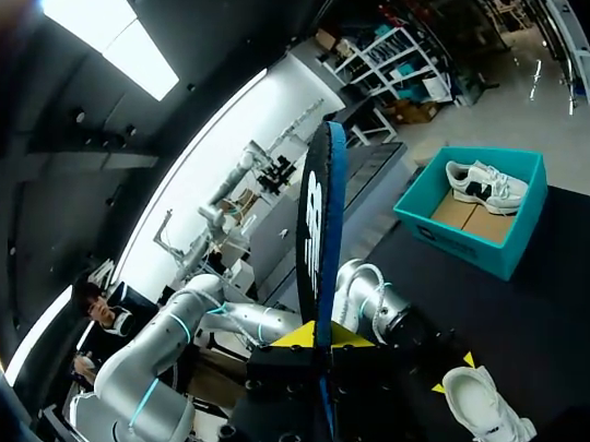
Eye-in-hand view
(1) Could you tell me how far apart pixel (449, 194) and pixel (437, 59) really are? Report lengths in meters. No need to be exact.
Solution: 2.9
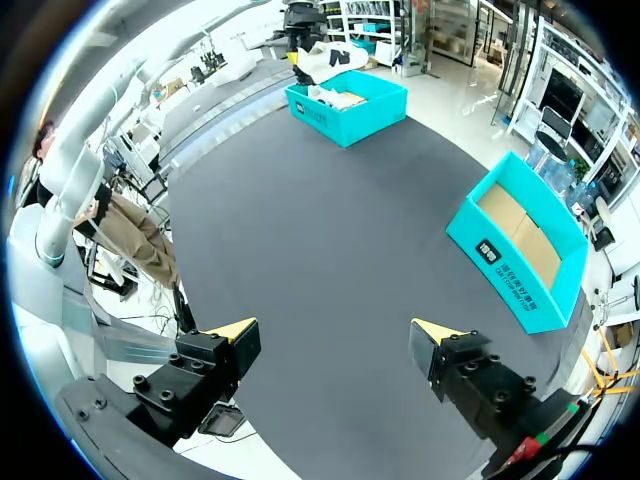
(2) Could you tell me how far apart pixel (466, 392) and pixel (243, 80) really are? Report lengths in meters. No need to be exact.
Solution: 2.0
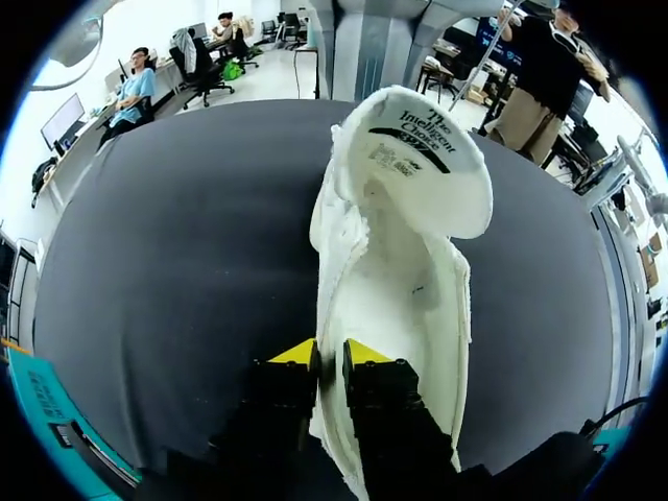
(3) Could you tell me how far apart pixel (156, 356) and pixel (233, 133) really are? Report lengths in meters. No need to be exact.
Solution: 0.3
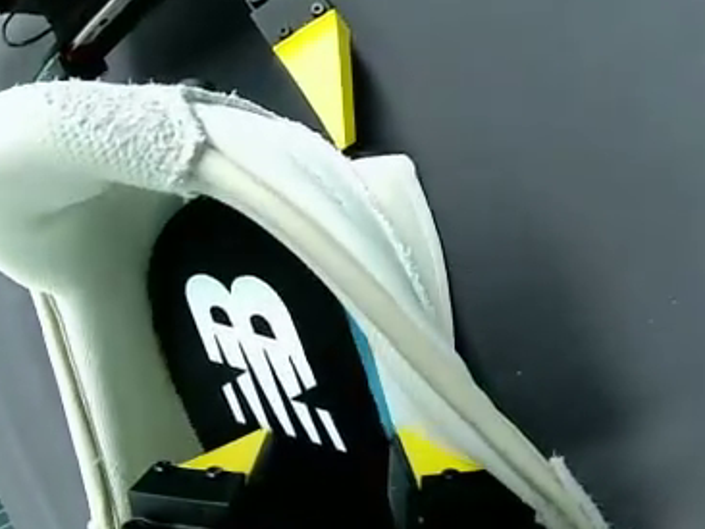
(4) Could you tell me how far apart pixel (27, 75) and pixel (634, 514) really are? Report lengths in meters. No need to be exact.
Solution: 0.4
